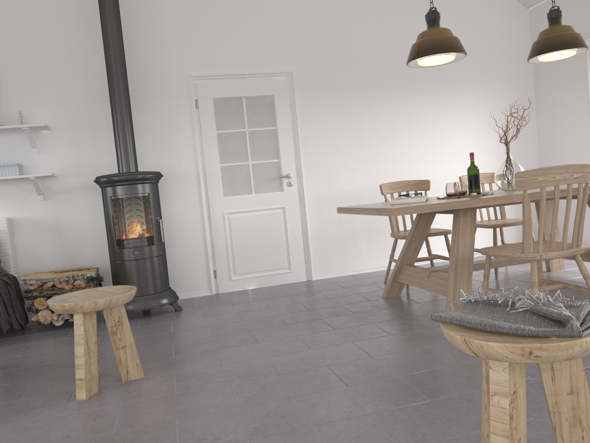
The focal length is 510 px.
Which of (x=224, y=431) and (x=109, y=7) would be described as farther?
(x=109, y=7)

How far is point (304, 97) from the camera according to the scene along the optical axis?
16.5ft

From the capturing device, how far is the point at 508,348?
1.26m

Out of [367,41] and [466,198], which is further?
[367,41]

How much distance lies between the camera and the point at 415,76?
17.5 ft

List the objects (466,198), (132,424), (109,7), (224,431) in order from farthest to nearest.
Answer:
(109,7)
(466,198)
(132,424)
(224,431)

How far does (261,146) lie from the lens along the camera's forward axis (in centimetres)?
498

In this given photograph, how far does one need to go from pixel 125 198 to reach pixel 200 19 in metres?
1.89

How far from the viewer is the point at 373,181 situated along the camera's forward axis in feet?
17.2

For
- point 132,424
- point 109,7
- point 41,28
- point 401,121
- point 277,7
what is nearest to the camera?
point 132,424

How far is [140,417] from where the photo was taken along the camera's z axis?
219 centimetres

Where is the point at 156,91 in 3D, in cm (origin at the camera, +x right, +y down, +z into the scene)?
(-127, -119, 470)

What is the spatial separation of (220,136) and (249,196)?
635 millimetres

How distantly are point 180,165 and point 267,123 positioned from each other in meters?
0.94

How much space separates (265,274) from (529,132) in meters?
3.32

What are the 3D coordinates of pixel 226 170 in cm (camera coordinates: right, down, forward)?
(-66, -49, 490)

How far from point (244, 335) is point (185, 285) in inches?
64.9

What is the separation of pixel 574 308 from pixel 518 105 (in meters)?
4.72

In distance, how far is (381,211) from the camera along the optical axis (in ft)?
10.3

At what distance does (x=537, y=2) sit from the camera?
5459mm

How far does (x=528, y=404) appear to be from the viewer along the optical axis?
1964 mm

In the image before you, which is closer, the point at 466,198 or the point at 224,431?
the point at 224,431

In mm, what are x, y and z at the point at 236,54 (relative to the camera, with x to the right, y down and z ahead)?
(-557, -1588, 4865)
